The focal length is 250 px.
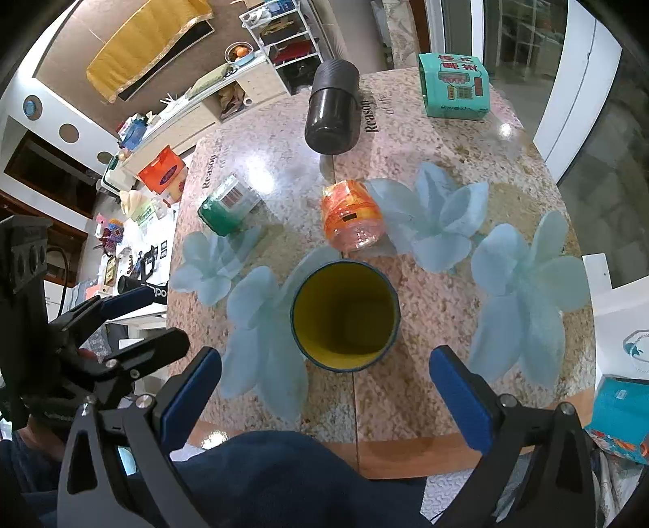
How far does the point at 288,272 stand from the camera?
1.042 feet

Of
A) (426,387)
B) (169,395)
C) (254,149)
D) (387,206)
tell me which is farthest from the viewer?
(254,149)

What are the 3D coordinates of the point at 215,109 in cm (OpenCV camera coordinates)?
(-88.3, -131.5, 150.5)

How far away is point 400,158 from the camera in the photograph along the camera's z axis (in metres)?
0.307

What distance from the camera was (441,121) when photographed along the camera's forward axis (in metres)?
0.300

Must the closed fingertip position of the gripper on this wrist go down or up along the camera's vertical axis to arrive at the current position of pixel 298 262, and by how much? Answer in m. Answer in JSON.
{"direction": "up", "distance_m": 0.053}

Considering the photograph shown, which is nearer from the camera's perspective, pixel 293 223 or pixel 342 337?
pixel 342 337

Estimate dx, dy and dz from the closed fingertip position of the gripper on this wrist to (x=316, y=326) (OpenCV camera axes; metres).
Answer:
(-0.009, 0.006, 0.079)

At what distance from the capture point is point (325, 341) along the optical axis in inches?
8.36

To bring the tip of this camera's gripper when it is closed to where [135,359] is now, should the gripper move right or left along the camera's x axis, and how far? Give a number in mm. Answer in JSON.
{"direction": "left", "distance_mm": 99}

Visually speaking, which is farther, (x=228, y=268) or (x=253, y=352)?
(x=228, y=268)

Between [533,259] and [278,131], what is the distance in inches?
17.75

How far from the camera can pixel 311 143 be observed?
1.017 feet

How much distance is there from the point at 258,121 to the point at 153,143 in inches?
77.02

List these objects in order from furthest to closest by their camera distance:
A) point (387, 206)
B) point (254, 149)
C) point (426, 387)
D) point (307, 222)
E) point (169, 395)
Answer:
point (254, 149), point (307, 222), point (387, 206), point (426, 387), point (169, 395)

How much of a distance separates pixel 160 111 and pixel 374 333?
8.321 ft

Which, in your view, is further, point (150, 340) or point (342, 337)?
point (342, 337)

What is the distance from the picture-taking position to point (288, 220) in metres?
0.337

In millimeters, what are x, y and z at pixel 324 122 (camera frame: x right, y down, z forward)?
(-3, -202, 283)

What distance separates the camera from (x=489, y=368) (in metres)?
0.215

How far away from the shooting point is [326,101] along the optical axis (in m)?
0.286

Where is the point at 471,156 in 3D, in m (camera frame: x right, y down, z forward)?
(0.202, -0.166, 0.274)

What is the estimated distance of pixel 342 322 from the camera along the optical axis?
0.275 meters

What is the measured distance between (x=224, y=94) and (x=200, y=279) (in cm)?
193.4

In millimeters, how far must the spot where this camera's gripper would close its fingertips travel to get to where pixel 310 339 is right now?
60

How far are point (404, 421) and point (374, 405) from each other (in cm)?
4.0

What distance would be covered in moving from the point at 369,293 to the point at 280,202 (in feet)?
0.638
